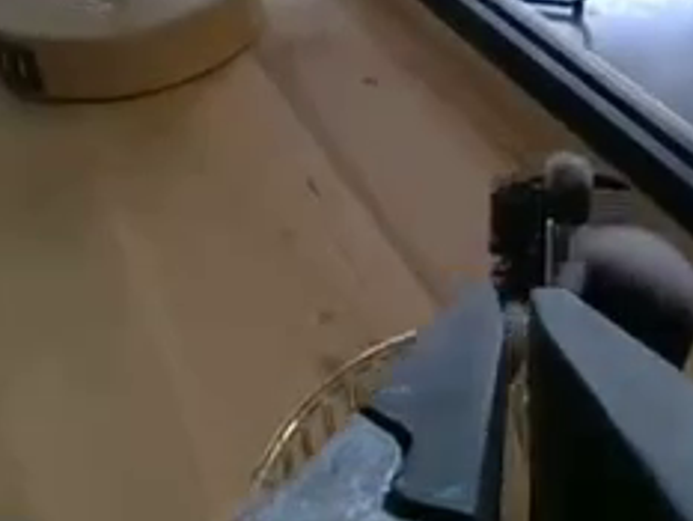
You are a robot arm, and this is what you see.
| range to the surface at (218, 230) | 37.2 centimeters |
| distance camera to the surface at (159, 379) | 31.6 centimeters |
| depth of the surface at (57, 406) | 31.4 centimeters |
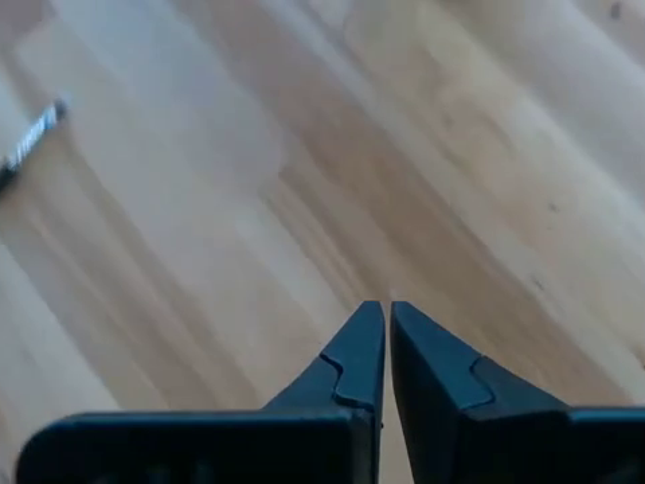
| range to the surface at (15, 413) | 19.7 centimeters |
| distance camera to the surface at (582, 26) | 18.2 centimeters |
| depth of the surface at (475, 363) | 7.0 centimeters |
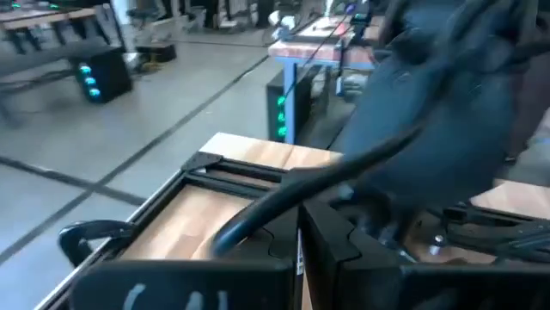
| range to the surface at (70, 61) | 252.6 centimeters |
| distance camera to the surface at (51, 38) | 285.6 centimeters |
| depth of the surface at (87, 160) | 198.0 centimeters |
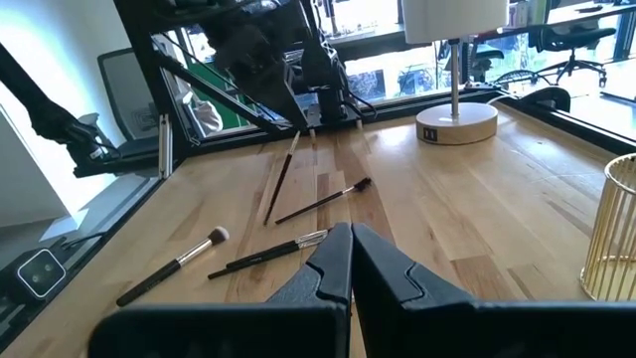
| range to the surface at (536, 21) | 216.6 centimeters |
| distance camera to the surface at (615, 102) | 286.0 centimeters |
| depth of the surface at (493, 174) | 43.8 centimeters |
